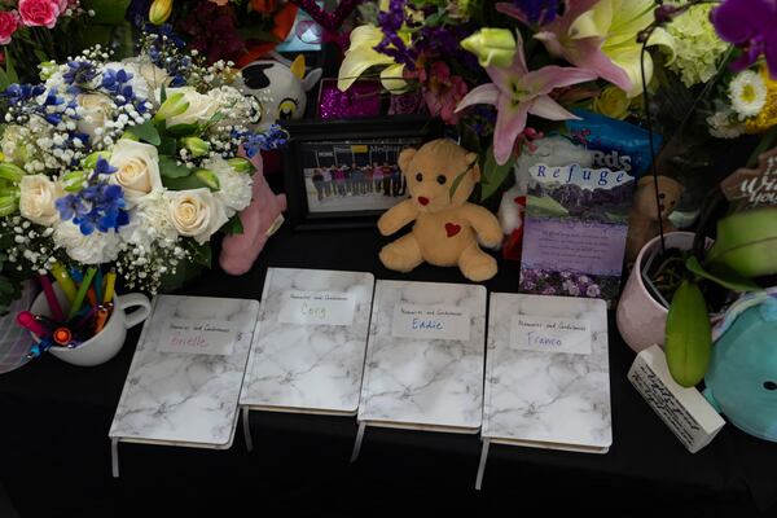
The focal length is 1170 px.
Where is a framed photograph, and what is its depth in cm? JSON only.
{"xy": [349, 168], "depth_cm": 161.1}
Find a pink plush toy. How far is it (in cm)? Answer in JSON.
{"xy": [253, 225], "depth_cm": 162.0}
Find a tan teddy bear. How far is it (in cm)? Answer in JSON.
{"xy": [440, 214], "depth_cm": 159.0}
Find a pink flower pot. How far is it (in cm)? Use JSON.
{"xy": [640, 301], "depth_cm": 150.0}
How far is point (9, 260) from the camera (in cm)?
143.4
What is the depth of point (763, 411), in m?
1.431
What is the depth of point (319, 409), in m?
1.510
